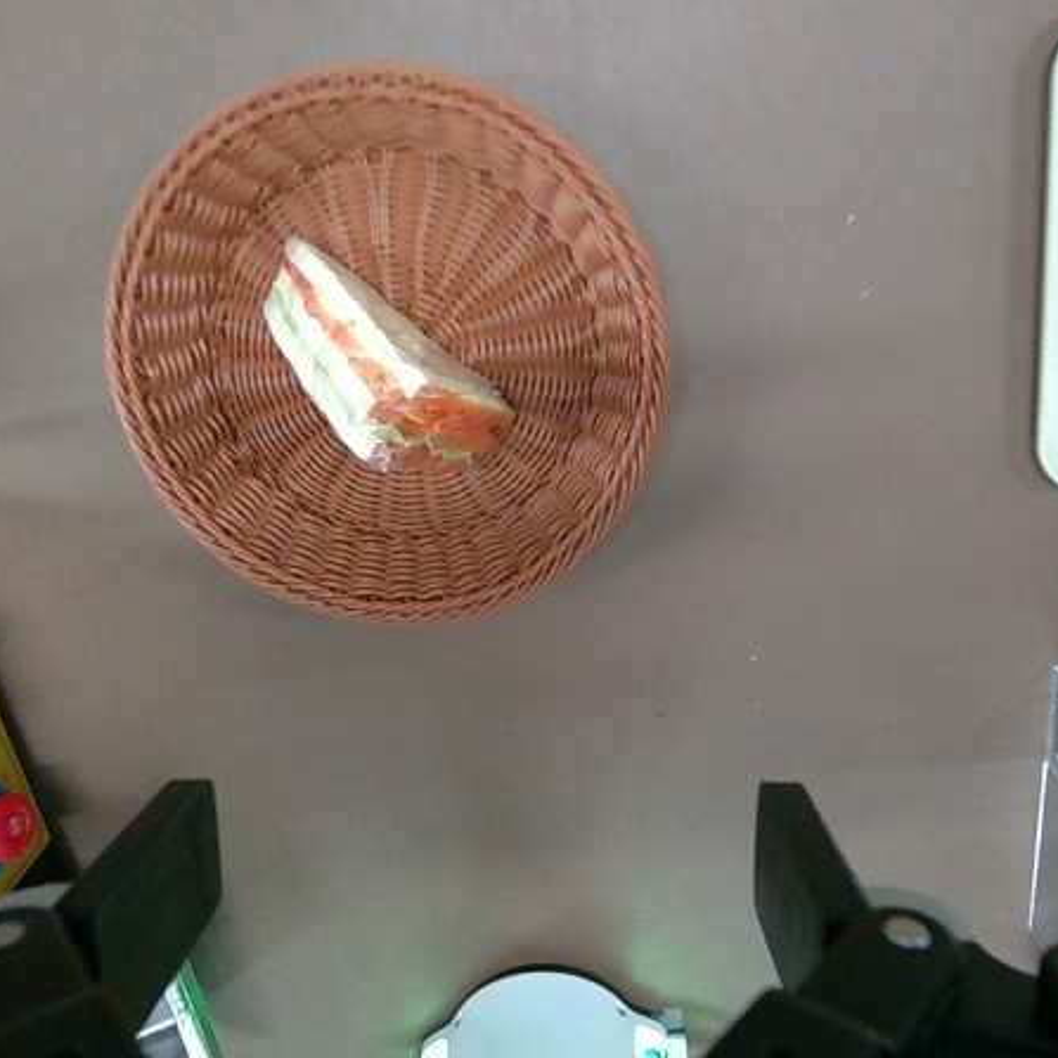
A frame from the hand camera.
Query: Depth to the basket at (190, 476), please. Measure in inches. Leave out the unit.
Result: 19.9
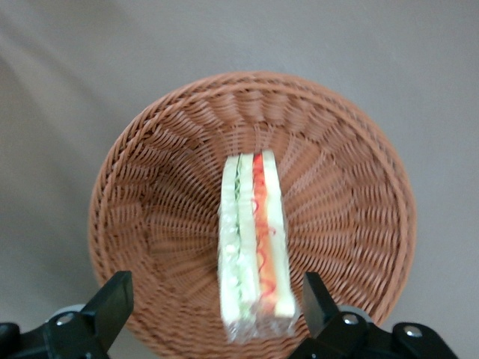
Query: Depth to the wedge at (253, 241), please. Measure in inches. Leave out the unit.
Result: 8.4
